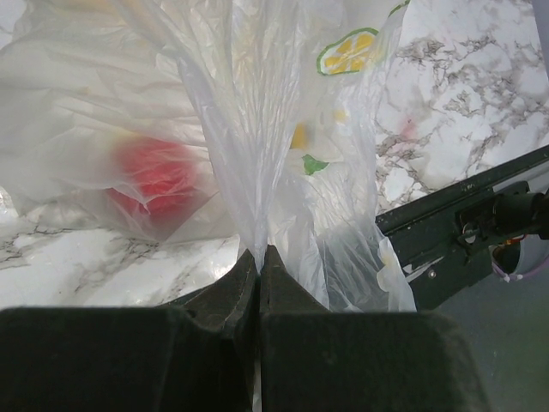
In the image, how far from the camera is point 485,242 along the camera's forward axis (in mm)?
513

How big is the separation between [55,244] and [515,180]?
0.680 meters

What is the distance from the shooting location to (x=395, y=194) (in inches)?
17.59

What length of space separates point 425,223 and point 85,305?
420mm

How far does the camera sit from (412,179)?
18.25 inches

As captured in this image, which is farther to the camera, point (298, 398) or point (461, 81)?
point (461, 81)

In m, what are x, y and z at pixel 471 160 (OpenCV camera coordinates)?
(0.307, -0.079, 0.526)

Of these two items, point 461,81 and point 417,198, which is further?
point 461,81

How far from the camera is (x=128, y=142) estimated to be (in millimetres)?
278

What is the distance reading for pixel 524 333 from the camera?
0.562 metres

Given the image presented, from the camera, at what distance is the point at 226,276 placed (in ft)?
0.337

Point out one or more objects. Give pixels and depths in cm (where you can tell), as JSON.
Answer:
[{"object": "citrus slice", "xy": [347, 51]}, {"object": "plastic bag", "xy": [240, 129]}, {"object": "red fruit", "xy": [154, 176], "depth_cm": 28.5}]

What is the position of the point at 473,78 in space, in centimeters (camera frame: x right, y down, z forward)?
(32.1, -21.4, 54.2)

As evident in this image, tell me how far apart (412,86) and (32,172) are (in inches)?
18.24

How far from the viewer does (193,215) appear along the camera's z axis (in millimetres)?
301

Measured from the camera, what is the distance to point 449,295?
1.575 feet

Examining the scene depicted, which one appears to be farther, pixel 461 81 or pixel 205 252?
pixel 461 81

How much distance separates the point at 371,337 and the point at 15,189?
314 mm
